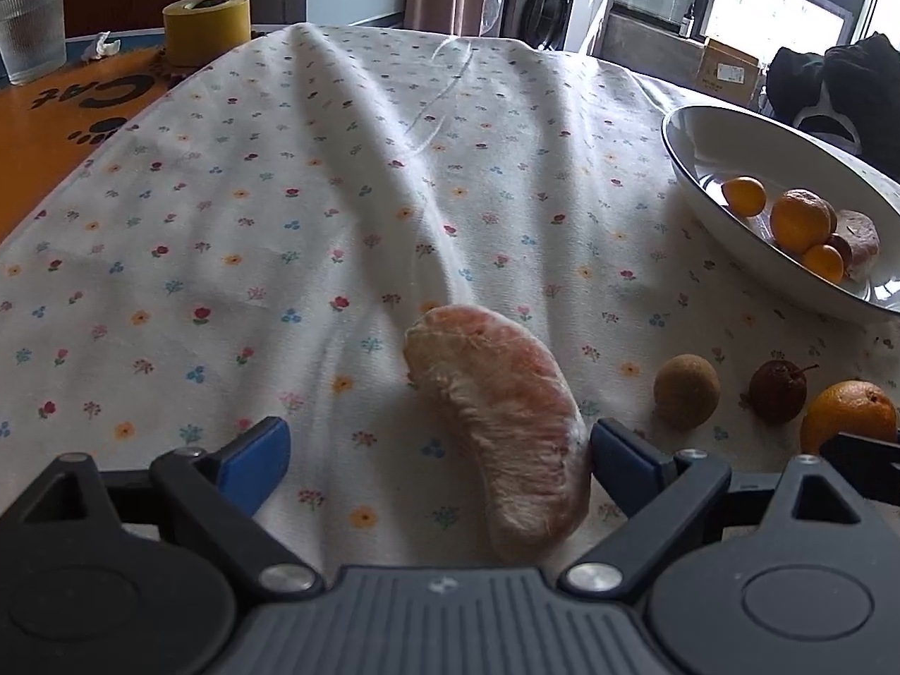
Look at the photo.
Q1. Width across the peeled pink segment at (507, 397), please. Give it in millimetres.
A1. About 33 mm

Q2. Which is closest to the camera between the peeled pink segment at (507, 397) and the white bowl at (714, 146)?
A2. The peeled pink segment

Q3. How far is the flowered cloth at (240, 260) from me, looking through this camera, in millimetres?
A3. About 211 mm

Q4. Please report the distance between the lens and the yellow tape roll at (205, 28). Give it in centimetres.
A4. About 36.5 cm

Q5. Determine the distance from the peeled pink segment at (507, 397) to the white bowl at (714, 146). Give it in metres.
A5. About 0.270 m

